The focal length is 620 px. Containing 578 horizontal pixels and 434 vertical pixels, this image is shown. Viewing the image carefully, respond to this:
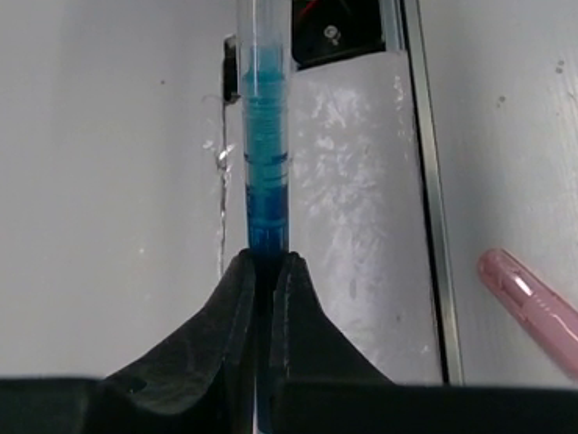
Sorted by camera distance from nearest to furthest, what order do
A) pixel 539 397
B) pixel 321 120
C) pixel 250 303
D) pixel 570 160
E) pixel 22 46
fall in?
pixel 539 397
pixel 250 303
pixel 570 160
pixel 321 120
pixel 22 46

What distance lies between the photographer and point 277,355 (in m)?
0.088

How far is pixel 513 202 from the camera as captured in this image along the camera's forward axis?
0.375 metres

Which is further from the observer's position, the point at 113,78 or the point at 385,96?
the point at 113,78

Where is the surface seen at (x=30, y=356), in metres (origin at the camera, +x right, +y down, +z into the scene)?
(-0.209, 0.112, 0.500)

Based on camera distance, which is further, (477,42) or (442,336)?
(477,42)

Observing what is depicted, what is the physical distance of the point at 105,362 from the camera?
1.539ft

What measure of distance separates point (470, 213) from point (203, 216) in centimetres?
19.7

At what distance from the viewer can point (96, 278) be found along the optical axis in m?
0.494

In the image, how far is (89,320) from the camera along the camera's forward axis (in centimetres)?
48.5

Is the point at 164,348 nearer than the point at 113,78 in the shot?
Yes

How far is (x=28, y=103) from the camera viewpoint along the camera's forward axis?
0.578 m

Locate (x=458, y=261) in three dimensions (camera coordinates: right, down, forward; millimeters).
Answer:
(105, 27, 379)

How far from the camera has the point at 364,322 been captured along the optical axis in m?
0.393

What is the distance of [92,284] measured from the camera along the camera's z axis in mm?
493

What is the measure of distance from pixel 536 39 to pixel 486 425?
413 millimetres

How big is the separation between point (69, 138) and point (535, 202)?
1.285 ft

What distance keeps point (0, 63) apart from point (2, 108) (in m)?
0.054

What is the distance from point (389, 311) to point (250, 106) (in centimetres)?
28.3

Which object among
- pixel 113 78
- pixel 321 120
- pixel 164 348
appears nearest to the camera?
pixel 164 348

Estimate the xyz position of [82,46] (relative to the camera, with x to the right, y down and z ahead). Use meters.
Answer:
(-0.195, -0.161, 0.570)

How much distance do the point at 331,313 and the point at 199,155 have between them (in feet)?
0.557

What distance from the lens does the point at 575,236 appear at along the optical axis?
1.167 ft
